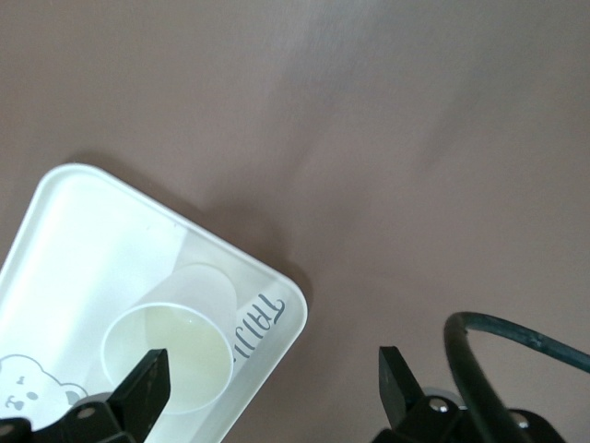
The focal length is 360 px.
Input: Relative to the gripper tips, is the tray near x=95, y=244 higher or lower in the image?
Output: higher
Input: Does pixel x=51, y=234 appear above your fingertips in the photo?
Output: yes
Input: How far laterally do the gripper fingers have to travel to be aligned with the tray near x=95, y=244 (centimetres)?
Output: left: 14.3
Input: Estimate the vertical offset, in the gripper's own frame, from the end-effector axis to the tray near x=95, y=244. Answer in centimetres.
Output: up: 3.1
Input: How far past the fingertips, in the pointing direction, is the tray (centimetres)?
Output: 11.4
